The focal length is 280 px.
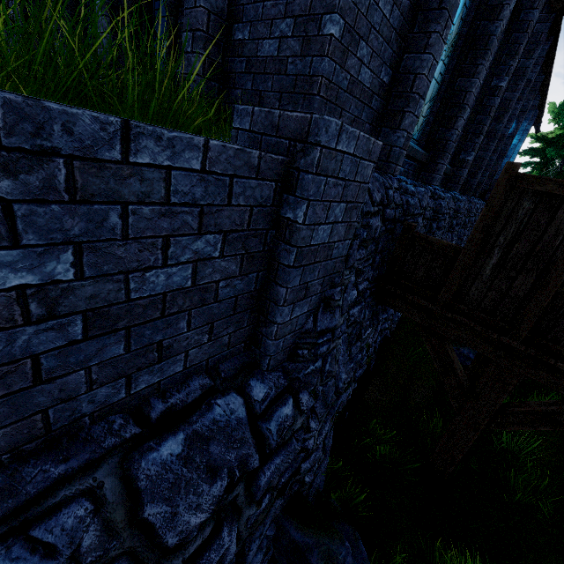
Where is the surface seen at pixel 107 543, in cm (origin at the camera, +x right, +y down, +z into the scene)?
(-98, 147, 159)

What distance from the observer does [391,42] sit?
3889 millimetres

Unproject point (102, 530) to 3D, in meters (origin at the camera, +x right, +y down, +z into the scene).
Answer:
(-1.01, 1.40, 1.59)

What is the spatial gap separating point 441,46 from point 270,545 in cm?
701

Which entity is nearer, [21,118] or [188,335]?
[21,118]

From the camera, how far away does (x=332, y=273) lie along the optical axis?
297 cm

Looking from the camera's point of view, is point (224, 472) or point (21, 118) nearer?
point (21, 118)

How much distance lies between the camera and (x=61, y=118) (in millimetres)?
1093

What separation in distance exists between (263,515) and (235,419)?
120cm

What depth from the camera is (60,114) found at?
1.08 m

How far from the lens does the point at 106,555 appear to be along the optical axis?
157 centimetres

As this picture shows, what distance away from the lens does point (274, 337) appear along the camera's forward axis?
264 centimetres

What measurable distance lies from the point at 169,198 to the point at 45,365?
41.9 inches

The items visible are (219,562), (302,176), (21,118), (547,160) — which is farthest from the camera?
(547,160)

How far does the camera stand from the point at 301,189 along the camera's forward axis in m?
2.12

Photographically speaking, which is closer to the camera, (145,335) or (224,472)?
(145,335)

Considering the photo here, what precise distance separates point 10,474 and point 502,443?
26.1 ft

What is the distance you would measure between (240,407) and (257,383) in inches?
11.8

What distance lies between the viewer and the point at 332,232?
258 cm

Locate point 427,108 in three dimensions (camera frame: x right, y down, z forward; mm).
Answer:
(3059, -3632, 5914)

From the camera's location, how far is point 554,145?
19.7m

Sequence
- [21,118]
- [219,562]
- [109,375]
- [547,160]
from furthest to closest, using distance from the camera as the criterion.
1. [547,160]
2. [219,562]
3. [109,375]
4. [21,118]

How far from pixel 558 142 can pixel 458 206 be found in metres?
17.5
